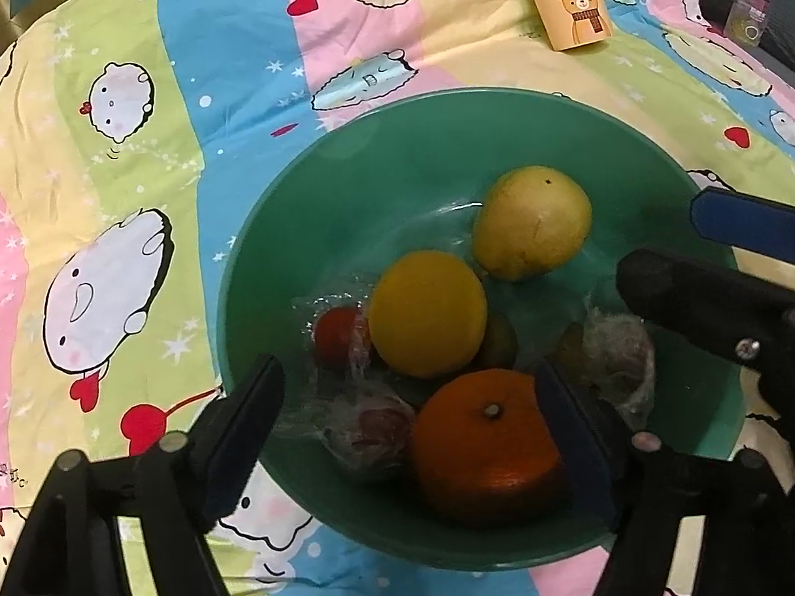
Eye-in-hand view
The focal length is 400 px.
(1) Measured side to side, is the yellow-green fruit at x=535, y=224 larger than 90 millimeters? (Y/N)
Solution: N
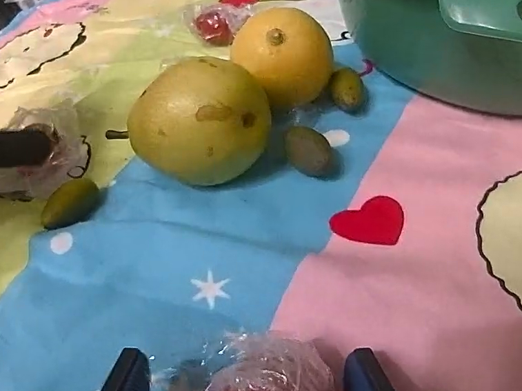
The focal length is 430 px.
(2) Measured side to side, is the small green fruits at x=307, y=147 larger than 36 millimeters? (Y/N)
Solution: N
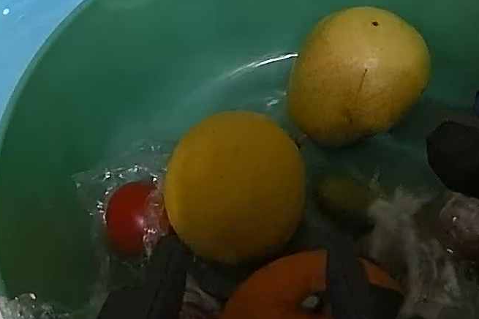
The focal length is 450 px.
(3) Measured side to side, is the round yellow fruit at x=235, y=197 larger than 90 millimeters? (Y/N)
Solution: N
